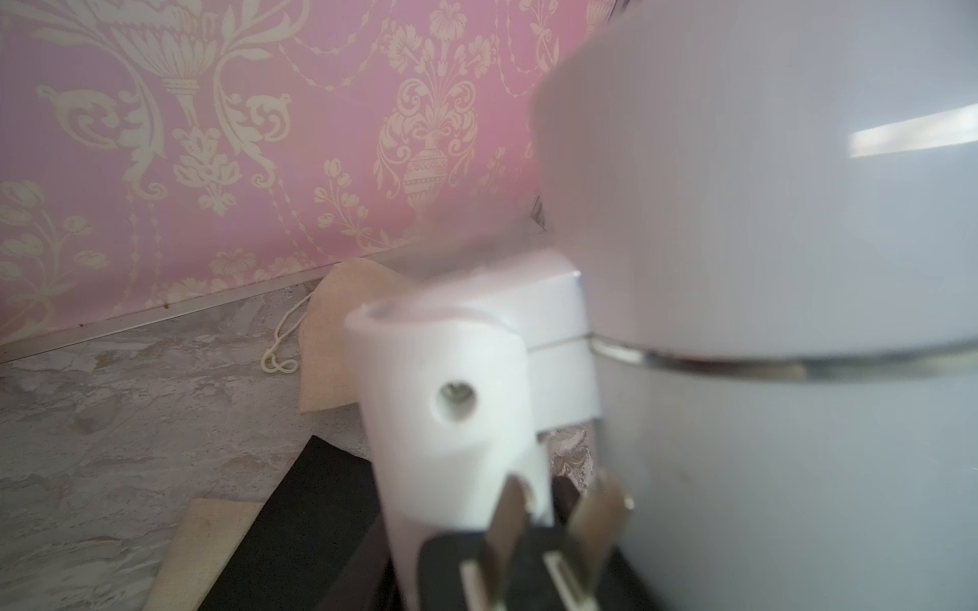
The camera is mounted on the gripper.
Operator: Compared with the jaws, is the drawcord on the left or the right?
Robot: Left, judging by the image.
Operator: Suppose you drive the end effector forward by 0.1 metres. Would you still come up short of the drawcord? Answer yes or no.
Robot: yes
